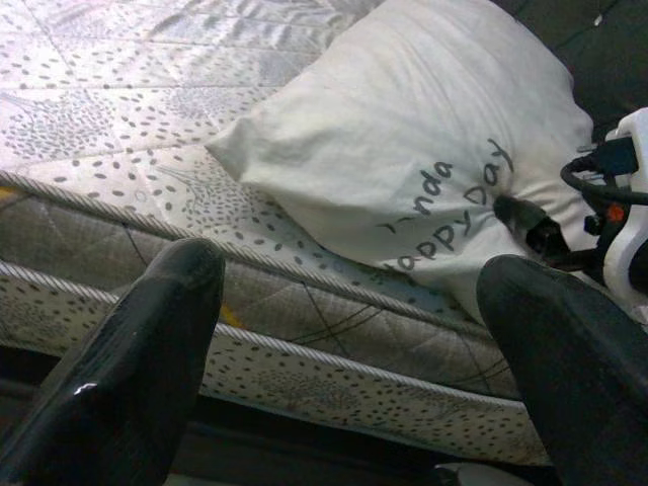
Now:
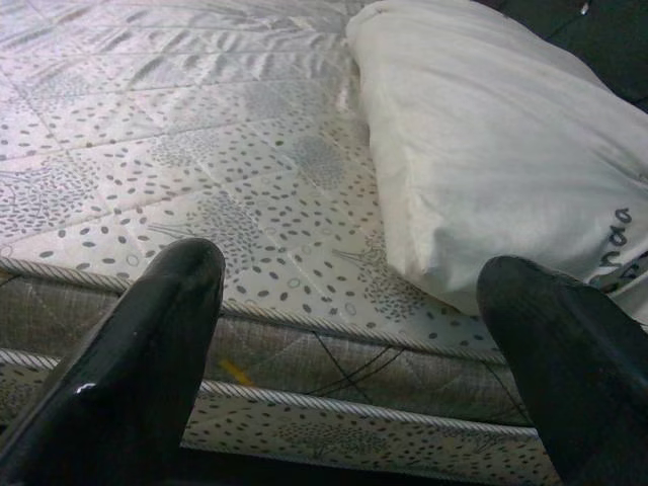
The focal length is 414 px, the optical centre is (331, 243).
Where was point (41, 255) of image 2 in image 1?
[55, 180]
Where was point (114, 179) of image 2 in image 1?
[129, 121]
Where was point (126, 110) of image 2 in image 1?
[144, 59]
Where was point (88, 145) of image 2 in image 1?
[105, 86]
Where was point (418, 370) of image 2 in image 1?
[394, 329]
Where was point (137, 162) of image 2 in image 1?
[151, 108]
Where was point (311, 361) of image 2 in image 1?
[297, 309]
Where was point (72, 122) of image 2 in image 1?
[91, 62]
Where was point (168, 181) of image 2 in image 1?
[179, 130]
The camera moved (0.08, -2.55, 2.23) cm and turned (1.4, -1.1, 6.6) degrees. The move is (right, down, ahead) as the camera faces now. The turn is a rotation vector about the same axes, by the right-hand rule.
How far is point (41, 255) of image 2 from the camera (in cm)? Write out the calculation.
Match in image 1: (55, 180)
Lens distortion: small
With the camera's turn undone = (55, 180) rotated by (-1.4, 1.1, -6.6) degrees = (62, 222)
Shift in y = 222 - 255 = -33 px
Pixels from centre = 222 - 243 = -21 px
Depth = (focal length * move down - pixels from centre * move ahead) / shift = (414 * (-2.55) - (-21) * 2.23) / (-33) = (-1055.7 - (-46.83)) / (-33) = -1008.87 / (-33) = 30.6 cm
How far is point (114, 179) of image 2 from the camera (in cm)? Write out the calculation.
Match in image 1: (129, 121)
Lens distortion: small
With the camera's turn undone = (129, 121) rotated by (-1.4, 1.1, -6.6) degrees = (128, 156)
Shift in y = 156 - 179 = -23 px
Pixels from centre = 156 - 243 = -87 px
Depth = (focal length * move down - pixels from centre * move ahead) / shift = (414 * (-2.55) - (-87) * 2.23) / (-23) = (-1055.7 - (-194.01)) / (-23) = -861.69 / (-23) = 37.5 cm
